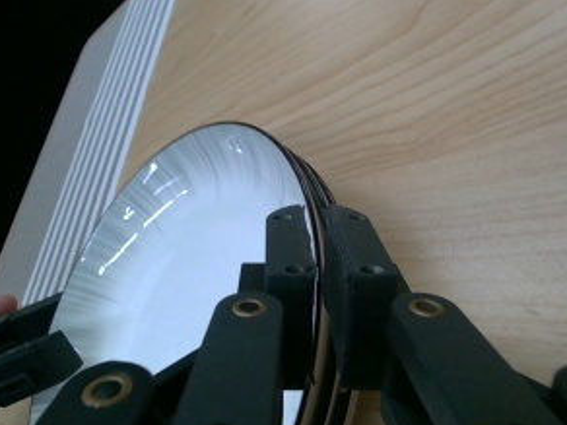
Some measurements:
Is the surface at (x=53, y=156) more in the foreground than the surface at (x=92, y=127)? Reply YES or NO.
NO.
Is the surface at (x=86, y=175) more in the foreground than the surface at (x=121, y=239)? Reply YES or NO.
NO.
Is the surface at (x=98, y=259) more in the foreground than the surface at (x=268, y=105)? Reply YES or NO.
YES.
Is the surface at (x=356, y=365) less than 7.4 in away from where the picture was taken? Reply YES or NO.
YES.
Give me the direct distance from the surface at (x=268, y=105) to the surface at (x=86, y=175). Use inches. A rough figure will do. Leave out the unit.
11
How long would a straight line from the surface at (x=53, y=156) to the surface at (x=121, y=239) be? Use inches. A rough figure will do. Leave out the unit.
17
